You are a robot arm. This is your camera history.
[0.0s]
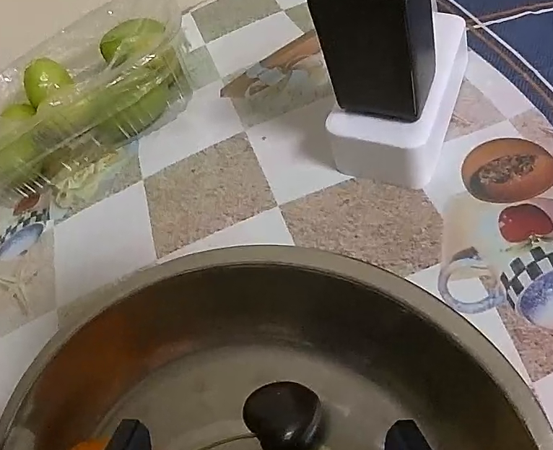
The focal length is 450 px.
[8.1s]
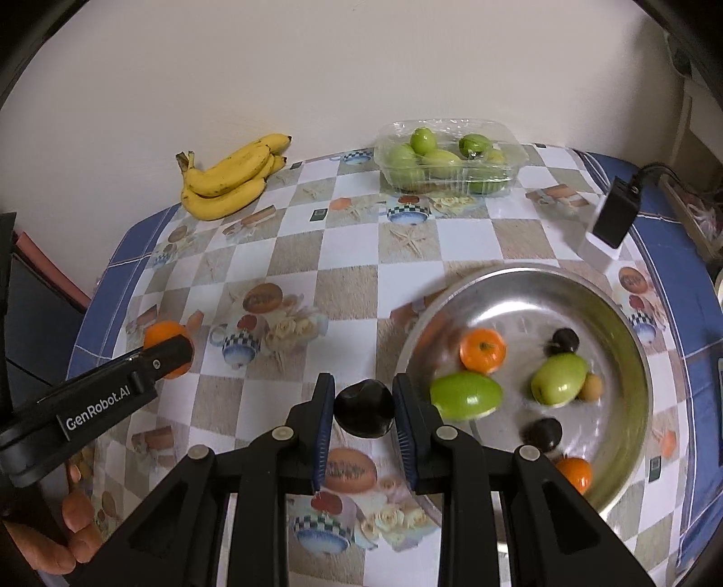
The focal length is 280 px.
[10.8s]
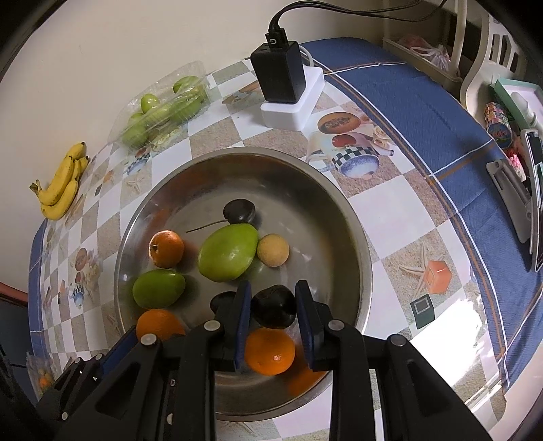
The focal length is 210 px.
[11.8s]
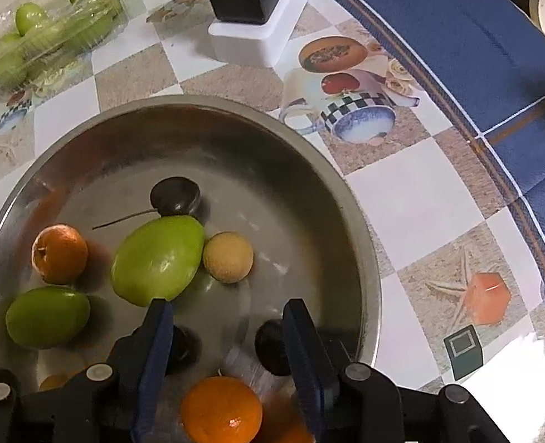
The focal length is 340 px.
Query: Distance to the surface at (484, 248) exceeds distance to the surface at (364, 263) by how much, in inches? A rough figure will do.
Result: The gap is 1 inch.
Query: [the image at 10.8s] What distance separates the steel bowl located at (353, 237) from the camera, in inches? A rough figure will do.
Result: The camera is 5 inches from the steel bowl located at (353, 237).
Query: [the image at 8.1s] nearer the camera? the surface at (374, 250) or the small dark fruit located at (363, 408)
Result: the small dark fruit located at (363, 408)
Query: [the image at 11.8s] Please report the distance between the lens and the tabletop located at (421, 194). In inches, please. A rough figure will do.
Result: Looks like 7 inches.
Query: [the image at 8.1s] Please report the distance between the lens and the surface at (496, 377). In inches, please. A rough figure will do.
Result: Roughly 8 inches.
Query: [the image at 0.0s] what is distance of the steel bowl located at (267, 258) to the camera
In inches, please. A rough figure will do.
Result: I'd estimate 6 inches.
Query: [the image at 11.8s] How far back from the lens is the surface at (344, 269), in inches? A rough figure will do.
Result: I'd estimate 6 inches.
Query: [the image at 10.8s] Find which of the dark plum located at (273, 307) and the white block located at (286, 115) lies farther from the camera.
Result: The white block, it's more distant.
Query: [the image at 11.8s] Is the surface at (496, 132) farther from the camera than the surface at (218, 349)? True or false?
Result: true
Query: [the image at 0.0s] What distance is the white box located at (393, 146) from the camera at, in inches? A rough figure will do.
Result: About 7 inches.
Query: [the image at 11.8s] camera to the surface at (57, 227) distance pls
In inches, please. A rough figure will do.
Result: The camera is 7 inches from the surface at (57, 227).
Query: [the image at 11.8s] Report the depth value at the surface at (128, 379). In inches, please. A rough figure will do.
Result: Depth: 3 inches.
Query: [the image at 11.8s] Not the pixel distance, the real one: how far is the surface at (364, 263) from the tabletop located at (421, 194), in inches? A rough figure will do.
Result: Around 3 inches, point to point.
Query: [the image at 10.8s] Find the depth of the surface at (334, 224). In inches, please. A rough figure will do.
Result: Maybe 6 inches.
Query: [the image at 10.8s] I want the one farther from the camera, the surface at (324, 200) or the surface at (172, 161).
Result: Looks like the surface at (172, 161).
